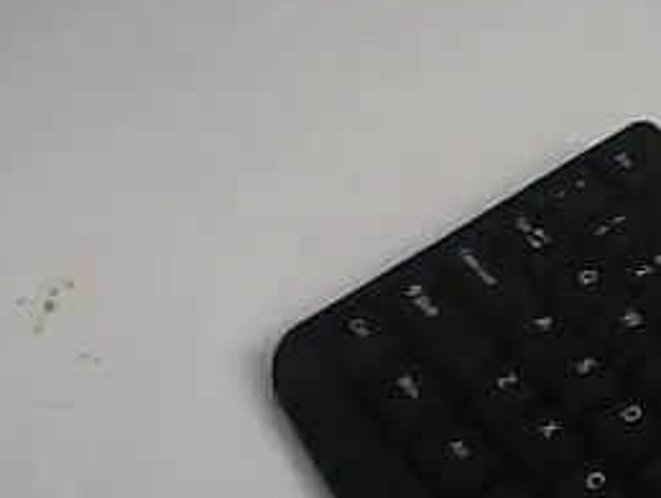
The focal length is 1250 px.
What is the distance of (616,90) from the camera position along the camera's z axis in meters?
0.414

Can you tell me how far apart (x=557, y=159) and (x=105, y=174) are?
0.145 metres

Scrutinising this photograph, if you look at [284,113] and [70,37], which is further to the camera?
[70,37]

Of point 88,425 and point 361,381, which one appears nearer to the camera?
point 361,381

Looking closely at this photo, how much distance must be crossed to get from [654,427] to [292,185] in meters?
0.154

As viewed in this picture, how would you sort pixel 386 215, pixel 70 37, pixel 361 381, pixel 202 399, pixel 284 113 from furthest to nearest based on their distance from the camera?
1. pixel 70 37
2. pixel 284 113
3. pixel 386 215
4. pixel 202 399
5. pixel 361 381

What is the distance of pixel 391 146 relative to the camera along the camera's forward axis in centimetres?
41.2

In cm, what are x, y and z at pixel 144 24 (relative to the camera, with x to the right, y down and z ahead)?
(-6.5, -7.9, 47.2)

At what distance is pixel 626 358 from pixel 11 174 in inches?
8.53

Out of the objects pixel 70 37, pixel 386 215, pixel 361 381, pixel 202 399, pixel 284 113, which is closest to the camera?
pixel 361 381

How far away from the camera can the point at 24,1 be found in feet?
1.611

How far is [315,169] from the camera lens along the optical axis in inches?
16.16

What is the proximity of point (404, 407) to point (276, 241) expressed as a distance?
0.293ft

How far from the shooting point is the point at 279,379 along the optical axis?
34.5 centimetres

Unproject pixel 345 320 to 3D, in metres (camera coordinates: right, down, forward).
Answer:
(0.004, 0.020, 0.346)

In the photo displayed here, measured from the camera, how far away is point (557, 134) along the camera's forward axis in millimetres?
405

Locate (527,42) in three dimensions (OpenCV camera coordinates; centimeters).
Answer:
(6.8, -7.2, 43.5)

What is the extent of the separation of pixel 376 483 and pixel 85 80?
8.07 inches

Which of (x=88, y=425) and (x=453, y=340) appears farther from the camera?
(x=88, y=425)

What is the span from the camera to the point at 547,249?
0.348 meters

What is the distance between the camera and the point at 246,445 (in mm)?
346

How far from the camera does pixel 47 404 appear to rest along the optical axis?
1.208 ft

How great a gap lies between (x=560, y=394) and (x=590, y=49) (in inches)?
6.20
